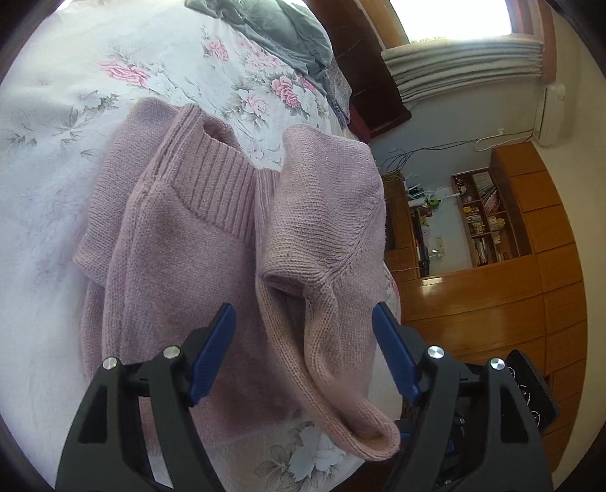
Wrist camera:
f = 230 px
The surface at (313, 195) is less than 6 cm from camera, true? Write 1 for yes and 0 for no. 0
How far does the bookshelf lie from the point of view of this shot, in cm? ~205.2 cm
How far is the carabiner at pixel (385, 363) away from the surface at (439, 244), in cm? I can't tell, because I don't see any carabiner.
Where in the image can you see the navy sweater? This photo doesn't show any navy sweater.
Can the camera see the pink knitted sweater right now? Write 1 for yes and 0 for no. 1
